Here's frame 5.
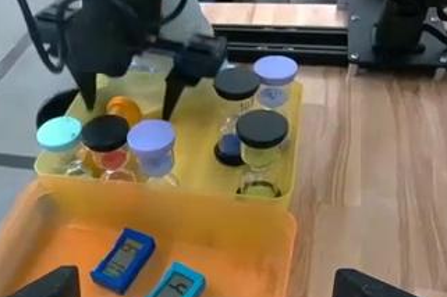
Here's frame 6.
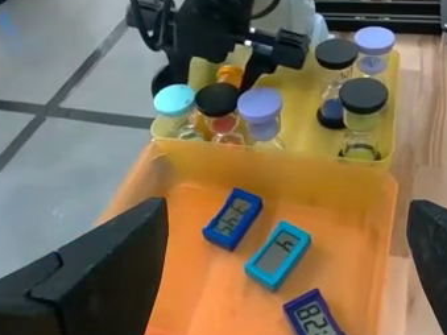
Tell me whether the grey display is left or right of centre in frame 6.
Right.
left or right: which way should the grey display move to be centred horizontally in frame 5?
Right.
